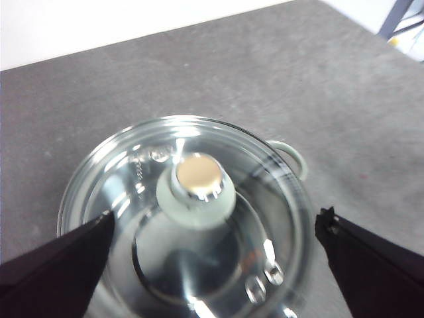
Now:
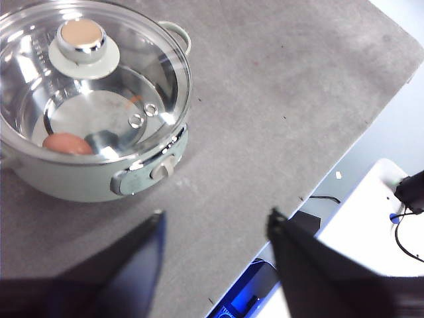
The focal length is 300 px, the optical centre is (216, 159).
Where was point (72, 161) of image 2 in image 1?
out of view
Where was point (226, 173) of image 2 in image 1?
out of view
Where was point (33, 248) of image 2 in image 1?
out of view
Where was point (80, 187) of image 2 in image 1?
out of view
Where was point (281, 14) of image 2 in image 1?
[385, 120]
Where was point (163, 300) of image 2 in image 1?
out of view
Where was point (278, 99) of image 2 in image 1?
[397, 225]
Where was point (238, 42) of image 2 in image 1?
[339, 151]
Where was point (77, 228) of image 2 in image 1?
out of view
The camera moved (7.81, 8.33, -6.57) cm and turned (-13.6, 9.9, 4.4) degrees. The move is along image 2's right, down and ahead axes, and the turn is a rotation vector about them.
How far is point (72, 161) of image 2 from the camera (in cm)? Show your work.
Same point in image 1: out of view, so can't triangulate
Depth ≈ 30.2 cm
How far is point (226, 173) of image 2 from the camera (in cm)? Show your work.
Same point in image 1: out of view, so can't triangulate
Depth ≈ 49.5 cm
